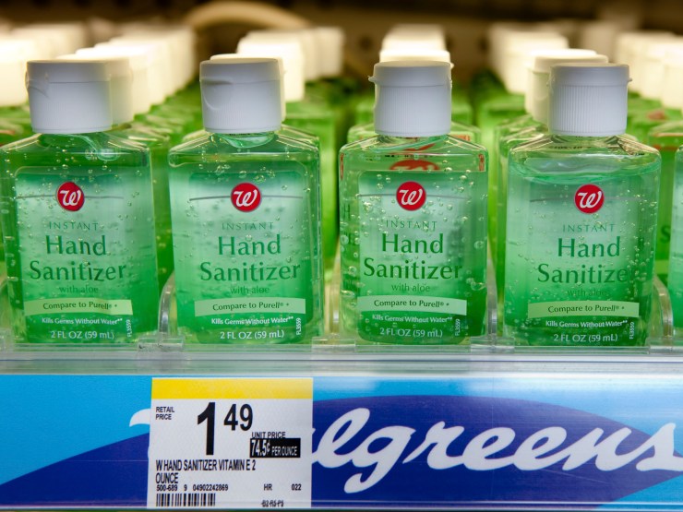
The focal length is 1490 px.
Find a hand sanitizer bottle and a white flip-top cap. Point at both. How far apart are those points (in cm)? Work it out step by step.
Hand sanitizer bottle: at (246, 216), depth ≈ 45.5 cm
White flip-top cap: at (68, 96), depth ≈ 45.2 cm
Gap in the image plane ≈ 6.5 cm
Depth gap = 45.5 - 45.2 = 0.3 cm
Straight-line distance = √(gap in the image plane² + depth gap²) = √(6.5² + 0.3²) = 6.5 cm
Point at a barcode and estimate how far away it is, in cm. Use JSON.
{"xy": [185, 500], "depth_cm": 44.1}
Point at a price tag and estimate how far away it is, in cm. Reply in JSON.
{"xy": [230, 443], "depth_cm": 43.9}
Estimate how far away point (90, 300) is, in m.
0.462
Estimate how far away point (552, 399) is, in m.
0.433
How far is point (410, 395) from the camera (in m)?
0.433
